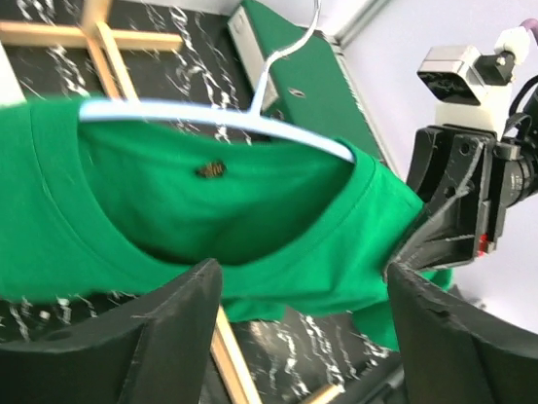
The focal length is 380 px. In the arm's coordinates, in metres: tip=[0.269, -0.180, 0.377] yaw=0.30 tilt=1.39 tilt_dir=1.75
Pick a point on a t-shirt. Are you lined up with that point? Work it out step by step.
T-shirt: pixel (113, 204)
Where the gripper would land if lowered straight down: (113, 364)
Gap right in the picture ≈ -0.064 m
Gap up in the picture ≈ 0.058 m
Picture right, in the arm's axes = (cos(yaw), sin(yaw)) = (cos(0.30), sin(0.30)) = (0.955, 0.296)
Picture up, in the arm's axes = (-sin(yaw), cos(yaw)) = (-0.296, 0.955)
Move = gap right × picture right + gap up × picture up = -0.064 × (0.955, 0.296) + 0.058 × (-0.296, 0.955) = (-0.078, 0.036) m
Goal = tip + move = (0.269, -0.180) + (-0.078, 0.036) = (0.191, -0.144) m
Distance to move = √((-0.078)² + 0.036²) = 0.086 m
Lined up (within 0.02 m)? 0.086 ≥ 0.02, so no
